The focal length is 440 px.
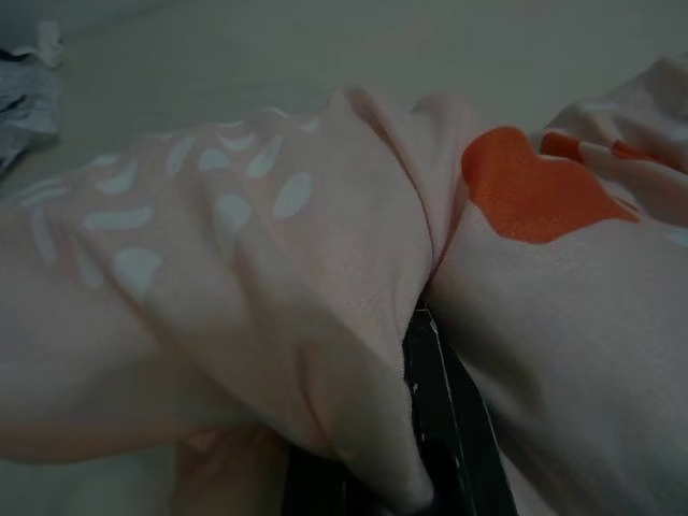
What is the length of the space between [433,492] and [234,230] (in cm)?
5.3

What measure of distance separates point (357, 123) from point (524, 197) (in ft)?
0.16

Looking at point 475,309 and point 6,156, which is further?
point 6,156

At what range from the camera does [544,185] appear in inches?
3.86

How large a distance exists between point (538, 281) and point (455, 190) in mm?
28

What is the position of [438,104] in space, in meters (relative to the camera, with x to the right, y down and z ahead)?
(0.025, -0.043, 0.123)

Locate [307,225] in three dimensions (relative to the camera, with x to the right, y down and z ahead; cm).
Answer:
(-0.7, -0.6, 8.0)

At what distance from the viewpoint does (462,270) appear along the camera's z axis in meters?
0.09

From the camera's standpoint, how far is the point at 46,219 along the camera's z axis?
0.10m

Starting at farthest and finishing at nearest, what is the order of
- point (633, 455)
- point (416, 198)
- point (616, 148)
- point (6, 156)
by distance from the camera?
1. point (6, 156)
2. point (616, 148)
3. point (416, 198)
4. point (633, 455)

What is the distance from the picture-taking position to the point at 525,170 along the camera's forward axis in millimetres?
102

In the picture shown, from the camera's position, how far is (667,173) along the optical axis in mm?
124

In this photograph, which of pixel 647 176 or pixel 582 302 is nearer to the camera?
pixel 582 302

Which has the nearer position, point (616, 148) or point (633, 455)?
point (633, 455)

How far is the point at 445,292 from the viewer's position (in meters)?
0.09

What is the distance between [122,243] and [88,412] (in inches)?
1.26

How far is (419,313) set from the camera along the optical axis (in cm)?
8.3

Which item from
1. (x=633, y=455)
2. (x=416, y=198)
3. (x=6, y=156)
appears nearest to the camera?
(x=633, y=455)

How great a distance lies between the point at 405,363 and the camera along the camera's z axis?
7.4cm

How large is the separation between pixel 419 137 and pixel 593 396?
0.229 feet

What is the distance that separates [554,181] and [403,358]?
0.06m

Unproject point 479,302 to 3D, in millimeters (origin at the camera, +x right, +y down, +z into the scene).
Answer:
(25, 9, 82)

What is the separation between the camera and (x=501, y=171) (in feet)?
0.33
